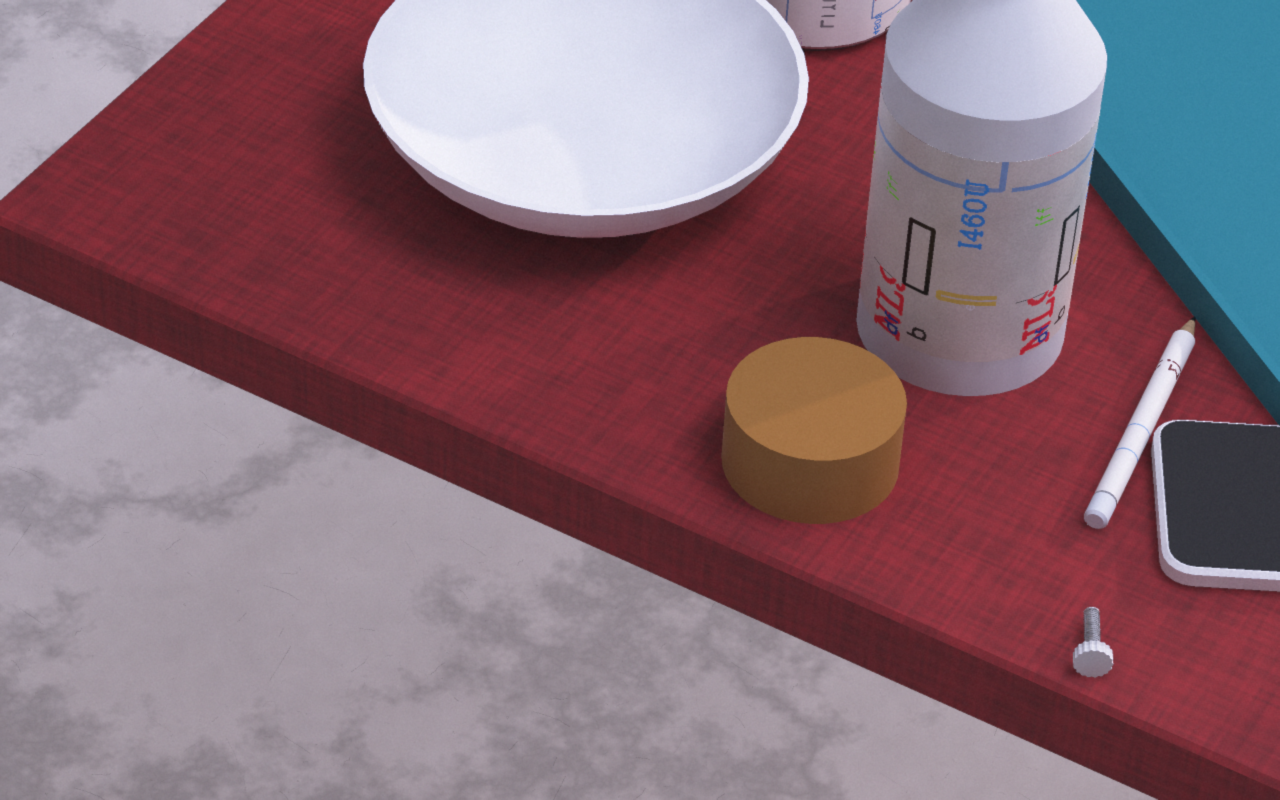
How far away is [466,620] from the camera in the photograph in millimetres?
2041

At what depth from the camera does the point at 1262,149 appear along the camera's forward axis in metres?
1.35

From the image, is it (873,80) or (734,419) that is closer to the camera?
(734,419)

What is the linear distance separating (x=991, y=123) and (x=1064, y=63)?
2.9 centimetres

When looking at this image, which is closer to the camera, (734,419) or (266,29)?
(734,419)

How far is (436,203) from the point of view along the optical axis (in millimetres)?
1311

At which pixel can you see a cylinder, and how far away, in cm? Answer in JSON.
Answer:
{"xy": [813, 430], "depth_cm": 119.7}

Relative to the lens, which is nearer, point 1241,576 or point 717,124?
point 1241,576

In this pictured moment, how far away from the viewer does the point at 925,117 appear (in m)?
1.18

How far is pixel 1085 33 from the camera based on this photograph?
3.893 feet

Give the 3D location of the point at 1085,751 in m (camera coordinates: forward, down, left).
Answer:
(1.169, 0.107, -0.135)

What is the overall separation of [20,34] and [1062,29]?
4.338ft

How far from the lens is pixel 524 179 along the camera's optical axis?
131.6 centimetres

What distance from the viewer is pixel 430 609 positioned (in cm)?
204.6

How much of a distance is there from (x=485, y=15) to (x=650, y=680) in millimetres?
719

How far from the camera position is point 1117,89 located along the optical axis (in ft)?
4.49

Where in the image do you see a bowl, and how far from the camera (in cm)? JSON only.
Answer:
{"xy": [586, 105], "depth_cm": 134.7}

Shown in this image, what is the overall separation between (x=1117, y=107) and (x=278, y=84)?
0.29 m

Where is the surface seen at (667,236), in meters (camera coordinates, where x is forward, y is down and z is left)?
(1.304, -0.055, -0.009)
